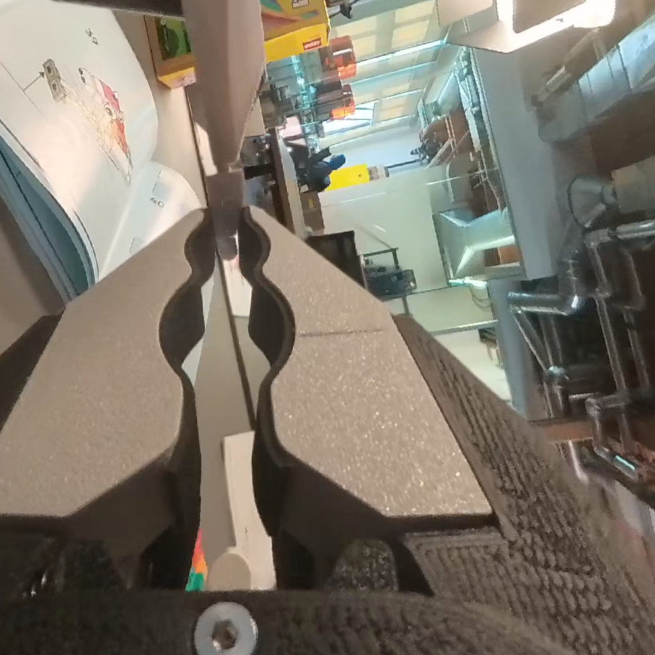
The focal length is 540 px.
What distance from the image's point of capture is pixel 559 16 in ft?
1.756

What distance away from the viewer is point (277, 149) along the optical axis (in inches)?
89.24

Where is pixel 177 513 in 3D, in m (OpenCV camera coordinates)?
(-0.022, 0.026, 0.079)

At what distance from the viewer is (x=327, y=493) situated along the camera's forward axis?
2.81 inches

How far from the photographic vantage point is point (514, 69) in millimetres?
4998

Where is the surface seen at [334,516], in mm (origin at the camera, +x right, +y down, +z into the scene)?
(0, 23, 72)

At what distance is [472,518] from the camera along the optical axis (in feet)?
0.235

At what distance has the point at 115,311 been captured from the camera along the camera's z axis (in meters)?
0.092

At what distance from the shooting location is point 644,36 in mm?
3211

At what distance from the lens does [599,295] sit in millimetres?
4847

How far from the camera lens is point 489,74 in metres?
5.013

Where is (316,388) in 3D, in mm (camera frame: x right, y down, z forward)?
(-3, 9, 84)
